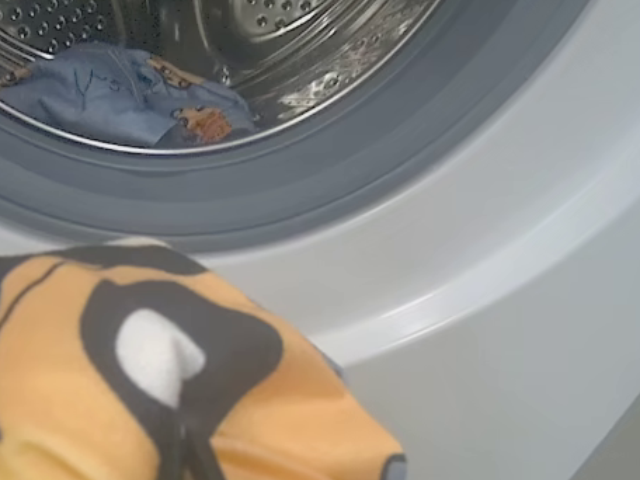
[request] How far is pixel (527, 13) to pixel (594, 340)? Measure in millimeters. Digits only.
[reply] 185
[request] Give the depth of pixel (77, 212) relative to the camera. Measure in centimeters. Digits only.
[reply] 32.8
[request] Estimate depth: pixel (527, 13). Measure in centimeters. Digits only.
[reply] 30.9
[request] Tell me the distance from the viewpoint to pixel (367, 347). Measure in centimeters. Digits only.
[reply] 37.8
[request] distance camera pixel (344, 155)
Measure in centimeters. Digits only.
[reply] 33.5
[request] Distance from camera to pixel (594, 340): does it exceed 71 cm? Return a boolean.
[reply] False
